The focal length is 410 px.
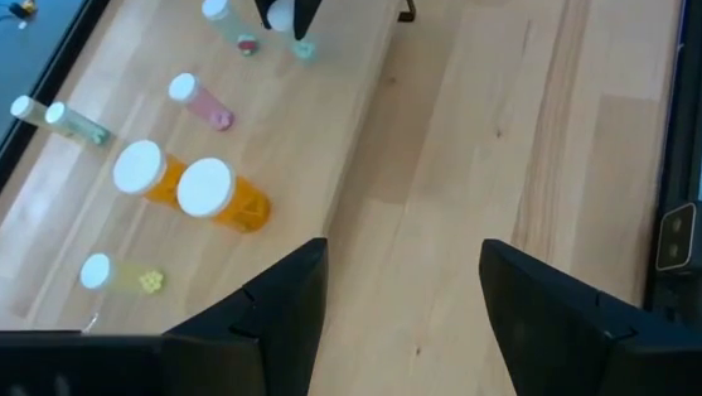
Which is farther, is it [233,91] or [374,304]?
[233,91]

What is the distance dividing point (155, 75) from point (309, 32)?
237mm

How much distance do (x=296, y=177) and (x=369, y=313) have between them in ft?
0.436

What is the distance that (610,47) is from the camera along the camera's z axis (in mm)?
358

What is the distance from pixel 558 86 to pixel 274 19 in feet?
0.843

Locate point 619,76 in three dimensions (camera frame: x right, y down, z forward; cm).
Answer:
(23.8, -10.8, 34.8)

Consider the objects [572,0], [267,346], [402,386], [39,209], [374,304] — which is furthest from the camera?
[39,209]

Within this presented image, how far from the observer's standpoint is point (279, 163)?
1.216 feet

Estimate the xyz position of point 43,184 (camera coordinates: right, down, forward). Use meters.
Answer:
(-0.385, -0.017, 0.521)

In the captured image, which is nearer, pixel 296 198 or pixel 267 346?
pixel 267 346

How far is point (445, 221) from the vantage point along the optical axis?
352mm

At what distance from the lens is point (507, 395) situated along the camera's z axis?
296 mm

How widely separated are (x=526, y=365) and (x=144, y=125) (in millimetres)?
523

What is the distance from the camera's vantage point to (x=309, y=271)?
0.086 metres

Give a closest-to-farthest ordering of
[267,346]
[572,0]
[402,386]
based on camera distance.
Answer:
[267,346] < [402,386] < [572,0]

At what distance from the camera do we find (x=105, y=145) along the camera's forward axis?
51.1 cm

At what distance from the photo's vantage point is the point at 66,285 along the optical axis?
1.497 feet

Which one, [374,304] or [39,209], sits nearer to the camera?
[374,304]

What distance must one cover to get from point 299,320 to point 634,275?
1.029 feet

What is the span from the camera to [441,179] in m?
0.365

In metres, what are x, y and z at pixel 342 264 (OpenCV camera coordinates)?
(-0.008, 0.059, 0.368)

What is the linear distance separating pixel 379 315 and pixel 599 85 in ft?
0.917

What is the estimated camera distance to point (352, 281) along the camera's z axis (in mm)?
360
